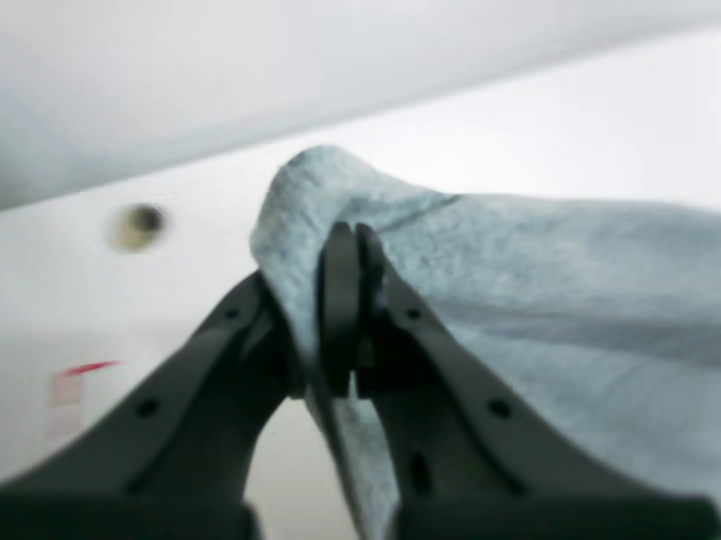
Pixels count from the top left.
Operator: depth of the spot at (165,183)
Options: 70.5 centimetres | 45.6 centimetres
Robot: 45.6 centimetres
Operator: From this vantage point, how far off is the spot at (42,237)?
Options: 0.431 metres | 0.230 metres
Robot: 0.431 metres
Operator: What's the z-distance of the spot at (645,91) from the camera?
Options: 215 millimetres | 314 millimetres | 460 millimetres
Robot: 460 millimetres
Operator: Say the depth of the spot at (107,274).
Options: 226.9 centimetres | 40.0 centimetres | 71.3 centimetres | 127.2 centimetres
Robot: 40.0 centimetres
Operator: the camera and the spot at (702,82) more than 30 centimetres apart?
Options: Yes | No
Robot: Yes
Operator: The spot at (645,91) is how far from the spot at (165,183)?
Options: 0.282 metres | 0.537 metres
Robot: 0.537 metres
